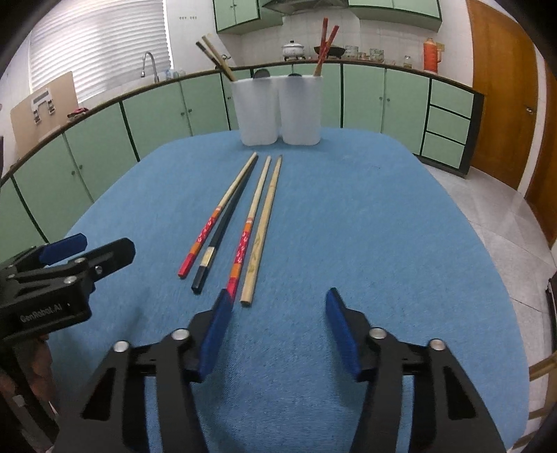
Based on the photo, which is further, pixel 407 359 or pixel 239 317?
pixel 239 317

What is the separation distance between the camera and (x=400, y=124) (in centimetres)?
136.0

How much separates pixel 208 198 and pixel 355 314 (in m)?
0.212

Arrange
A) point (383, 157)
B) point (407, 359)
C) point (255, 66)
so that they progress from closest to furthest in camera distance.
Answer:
point (407, 359) < point (383, 157) < point (255, 66)

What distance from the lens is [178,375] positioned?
5.3 centimetres

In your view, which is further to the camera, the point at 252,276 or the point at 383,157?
the point at 383,157

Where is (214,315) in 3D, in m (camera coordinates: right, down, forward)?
(-0.030, 0.037, 0.095)

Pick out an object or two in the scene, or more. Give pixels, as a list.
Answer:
- tiled floor [505,216]

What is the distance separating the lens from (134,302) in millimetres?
142

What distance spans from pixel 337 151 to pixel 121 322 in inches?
14.26

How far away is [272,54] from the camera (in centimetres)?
191.0

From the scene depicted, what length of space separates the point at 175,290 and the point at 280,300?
82mm

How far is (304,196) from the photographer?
0.750 ft

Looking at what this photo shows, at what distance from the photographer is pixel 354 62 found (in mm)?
1215

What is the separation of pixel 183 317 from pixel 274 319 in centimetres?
6.5

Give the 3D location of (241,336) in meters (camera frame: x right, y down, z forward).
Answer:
(-0.023, 0.062, 0.121)

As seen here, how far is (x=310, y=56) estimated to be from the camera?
1687 millimetres

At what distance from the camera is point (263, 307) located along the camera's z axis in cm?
13.6
